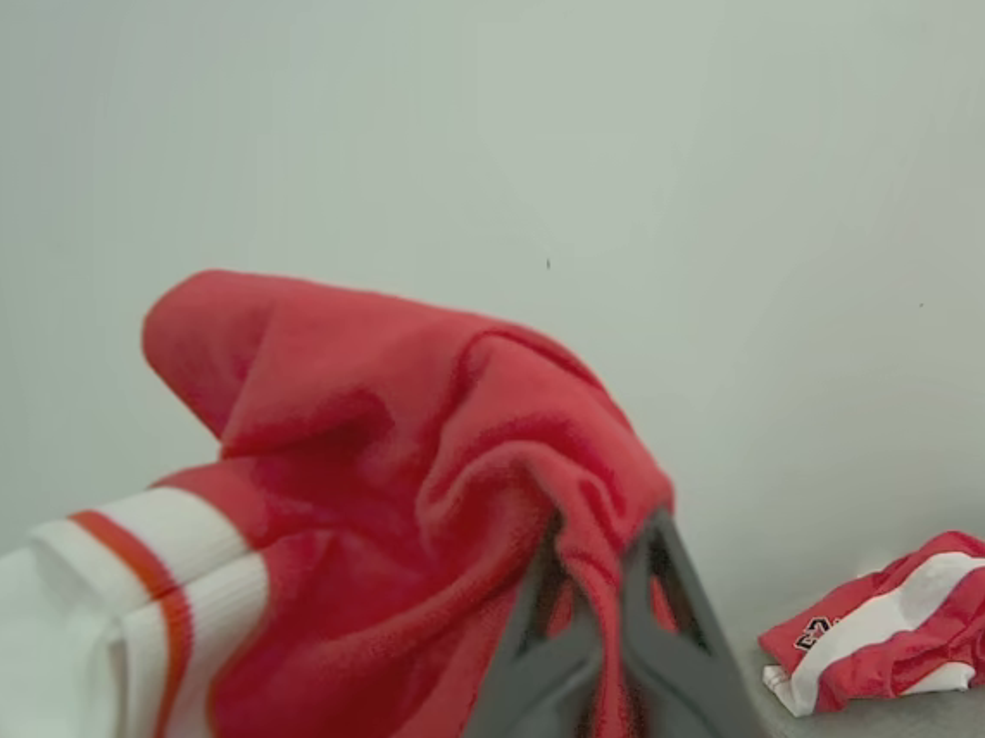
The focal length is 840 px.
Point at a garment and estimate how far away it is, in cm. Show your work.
Pixel: (928, 626)
Endpoints: (887, 566), (917, 692)
Size in the image = √((917 - 887)² + (692 - 566)²) = 130 px
Actual size ≈ 9.6 cm
Distance = focal length · actual size / size in the image = 840 · 9.6 / 130 = 62.0 cm
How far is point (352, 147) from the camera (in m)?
0.599
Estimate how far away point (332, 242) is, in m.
0.613
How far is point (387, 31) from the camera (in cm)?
58.3
